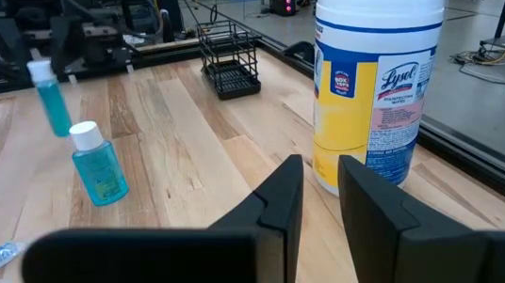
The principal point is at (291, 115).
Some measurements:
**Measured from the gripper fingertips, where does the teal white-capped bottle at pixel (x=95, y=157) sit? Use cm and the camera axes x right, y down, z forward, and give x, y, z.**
[-20.1, 2.4, 18.4]

